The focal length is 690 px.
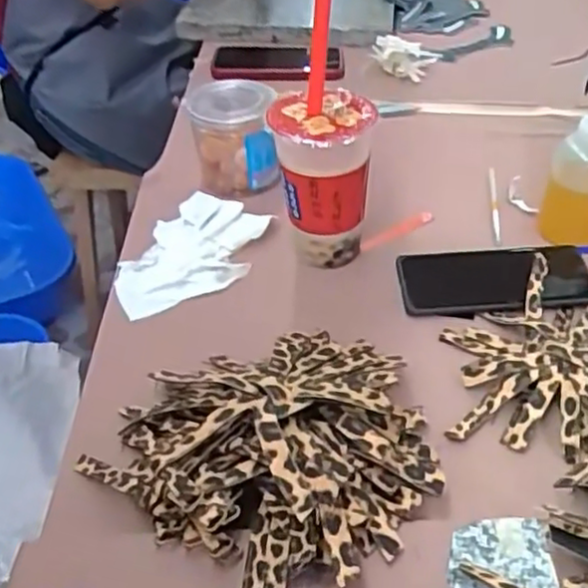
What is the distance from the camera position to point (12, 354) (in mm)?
1174

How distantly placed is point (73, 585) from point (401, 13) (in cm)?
90.4

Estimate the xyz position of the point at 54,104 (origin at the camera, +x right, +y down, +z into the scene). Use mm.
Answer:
(-365, -291, 1119)

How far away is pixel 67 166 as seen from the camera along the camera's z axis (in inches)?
49.92

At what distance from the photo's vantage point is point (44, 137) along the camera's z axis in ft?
4.042

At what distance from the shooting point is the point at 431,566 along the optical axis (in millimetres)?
378

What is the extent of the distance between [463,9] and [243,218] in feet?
2.026

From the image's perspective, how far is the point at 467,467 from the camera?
453 mm

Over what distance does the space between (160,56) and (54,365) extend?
0.517 meters

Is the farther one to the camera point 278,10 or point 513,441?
point 278,10

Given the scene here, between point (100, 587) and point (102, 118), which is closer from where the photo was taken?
point (100, 587)

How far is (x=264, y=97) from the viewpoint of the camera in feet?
2.296

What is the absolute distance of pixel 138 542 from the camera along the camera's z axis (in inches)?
15.84

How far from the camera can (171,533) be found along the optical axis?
1.297ft

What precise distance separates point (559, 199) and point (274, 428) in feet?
1.183

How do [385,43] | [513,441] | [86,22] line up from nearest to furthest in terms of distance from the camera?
1. [513,441]
2. [385,43]
3. [86,22]

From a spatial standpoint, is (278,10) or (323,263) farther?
(278,10)

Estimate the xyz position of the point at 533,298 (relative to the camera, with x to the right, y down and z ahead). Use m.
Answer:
(0.195, 0.004, 0.545)

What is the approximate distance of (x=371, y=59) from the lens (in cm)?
88.8

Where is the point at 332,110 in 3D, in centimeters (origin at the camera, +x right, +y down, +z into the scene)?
(3.2, -14.6, 55.7)

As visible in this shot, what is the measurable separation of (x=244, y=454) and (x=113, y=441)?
0.115 metres

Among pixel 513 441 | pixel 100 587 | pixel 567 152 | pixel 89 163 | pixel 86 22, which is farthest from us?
pixel 89 163

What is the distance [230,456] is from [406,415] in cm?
12.7
